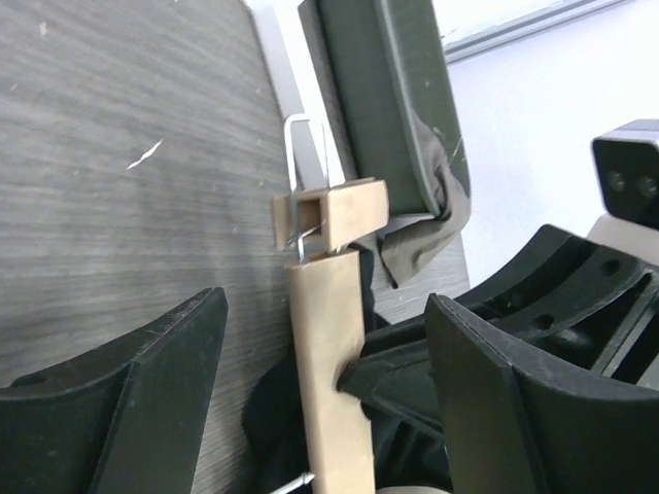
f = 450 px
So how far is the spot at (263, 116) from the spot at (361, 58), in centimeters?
Approximately 13.2 cm
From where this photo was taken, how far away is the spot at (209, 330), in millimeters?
Approximately 131 mm
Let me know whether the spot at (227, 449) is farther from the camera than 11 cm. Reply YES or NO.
YES
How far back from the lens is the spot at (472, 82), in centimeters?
Approximately 83.8 cm
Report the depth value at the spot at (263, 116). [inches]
Approximately 11.1 in
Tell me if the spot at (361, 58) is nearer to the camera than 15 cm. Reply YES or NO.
NO
